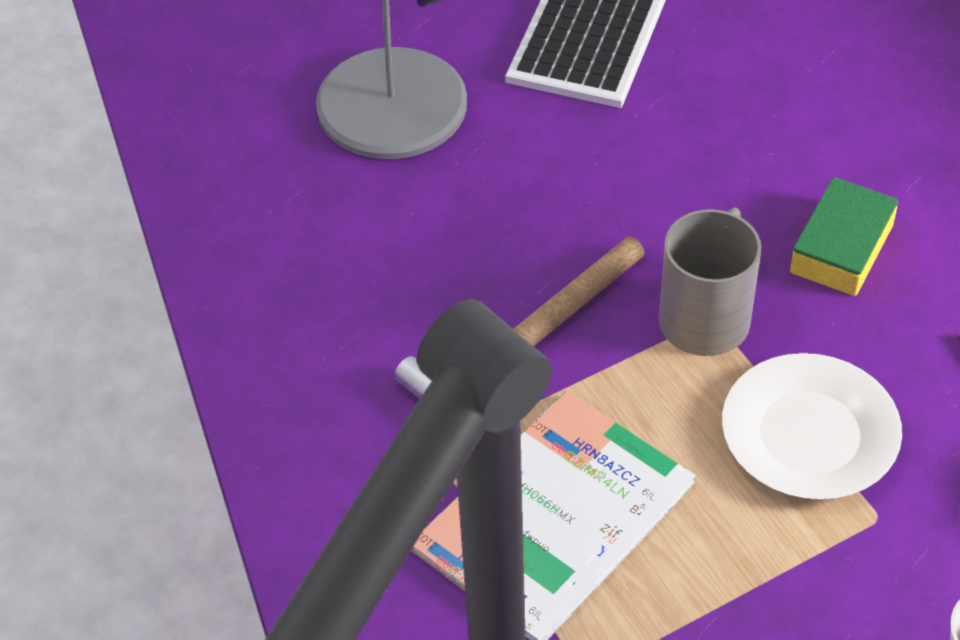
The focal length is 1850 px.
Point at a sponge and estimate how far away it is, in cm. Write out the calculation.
Location: (843, 236)
Endpoints: (810, 218), (877, 253)
Size in the image = sqrt((877 - 810)^2 + (253 - 218)^2) = 76 px
Real size ≈ 7.4 cm
Depth = focal length * real size / size in the image = 1850 * 7.4 / 76 = 180.1 cm
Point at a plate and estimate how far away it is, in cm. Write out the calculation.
Location: (812, 426)
Endpoints: (724, 407), (899, 444)
Size in the image = sqrt((899 - 724)^2 + (444 - 407)^2) = 179 px
Real size ≈ 16.1 cm
Depth = focal length * real size / size in the image = 1850 * 16.1 / 179 = 166.4 cm
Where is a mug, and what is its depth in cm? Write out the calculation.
Location: (703, 302)
Endpoints: (703, 355), (716, 210)
Size in the image = sqrt((716 - 703)^2 + (355 - 210)^2) = 146 px
Real size ≈ 13.9 cm
Depth = focal length * real size / size in the image = 1850 * 13.9 / 146 = 176.1 cm
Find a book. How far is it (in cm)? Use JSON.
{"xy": [572, 509], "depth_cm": 164.4}
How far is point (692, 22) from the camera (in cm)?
205.4
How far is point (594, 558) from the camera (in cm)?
161.2
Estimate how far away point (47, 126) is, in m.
3.16
